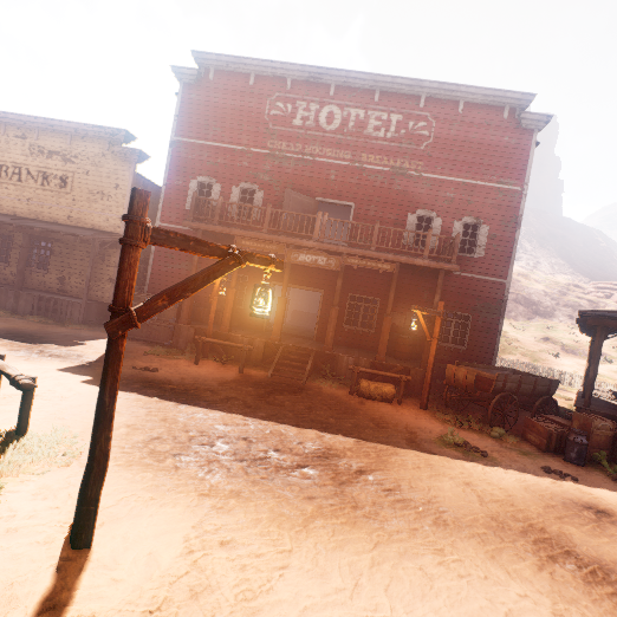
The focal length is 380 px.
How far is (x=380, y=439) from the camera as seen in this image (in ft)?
26.6

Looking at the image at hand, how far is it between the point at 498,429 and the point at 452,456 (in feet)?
9.25

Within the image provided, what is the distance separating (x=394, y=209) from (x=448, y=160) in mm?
3166

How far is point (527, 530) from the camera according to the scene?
5159 mm

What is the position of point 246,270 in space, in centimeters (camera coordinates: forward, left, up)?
(1737, 275, 175)

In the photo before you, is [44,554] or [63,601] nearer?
[63,601]

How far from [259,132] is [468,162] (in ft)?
30.8

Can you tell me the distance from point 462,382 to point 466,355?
6012 mm

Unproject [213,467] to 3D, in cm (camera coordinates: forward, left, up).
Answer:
(568, 139, -235)

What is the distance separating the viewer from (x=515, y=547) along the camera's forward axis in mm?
4654

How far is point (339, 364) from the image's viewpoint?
1382 centimetres

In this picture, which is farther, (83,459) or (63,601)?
(83,459)

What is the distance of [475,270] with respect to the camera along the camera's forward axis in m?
15.9

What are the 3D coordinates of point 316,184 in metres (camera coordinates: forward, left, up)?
(16.95, -0.40, 5.53)

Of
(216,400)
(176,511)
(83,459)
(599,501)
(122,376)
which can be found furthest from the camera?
(122,376)

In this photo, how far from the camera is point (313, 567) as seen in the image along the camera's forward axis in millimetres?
3817

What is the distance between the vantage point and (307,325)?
26.1 metres

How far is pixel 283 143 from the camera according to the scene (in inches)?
677

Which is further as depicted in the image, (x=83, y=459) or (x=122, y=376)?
(x=122, y=376)

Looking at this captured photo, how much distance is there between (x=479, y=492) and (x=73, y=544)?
18.7ft

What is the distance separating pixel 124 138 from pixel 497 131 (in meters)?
16.7

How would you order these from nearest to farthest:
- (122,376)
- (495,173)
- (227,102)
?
(122,376)
(495,173)
(227,102)

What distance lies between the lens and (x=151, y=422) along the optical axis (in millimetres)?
7067
